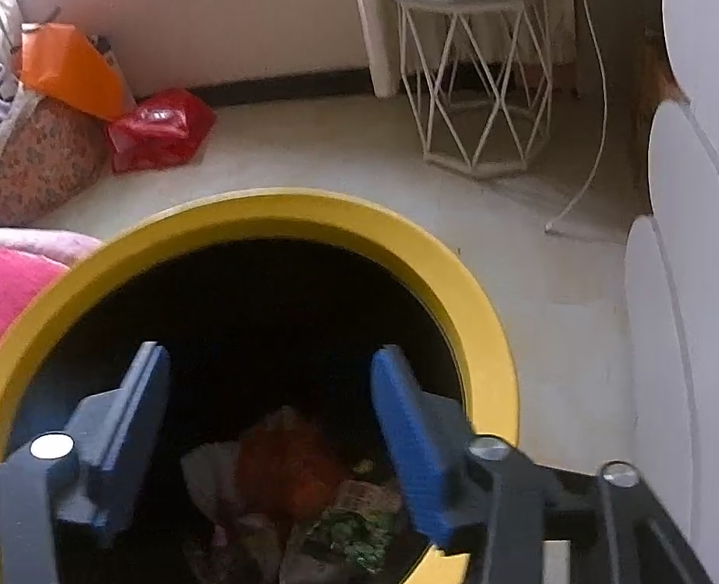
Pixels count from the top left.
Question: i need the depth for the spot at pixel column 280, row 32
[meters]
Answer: About 1.281 meters.

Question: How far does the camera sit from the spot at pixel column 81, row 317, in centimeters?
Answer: About 25.3 centimeters.

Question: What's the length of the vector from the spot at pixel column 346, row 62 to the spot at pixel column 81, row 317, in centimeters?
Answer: About 130.3 centimeters.

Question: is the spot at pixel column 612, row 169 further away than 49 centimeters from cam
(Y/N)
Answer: Y.

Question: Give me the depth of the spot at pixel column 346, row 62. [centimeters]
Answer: About 133.0 centimeters.

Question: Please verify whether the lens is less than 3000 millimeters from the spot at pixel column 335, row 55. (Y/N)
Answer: Y.

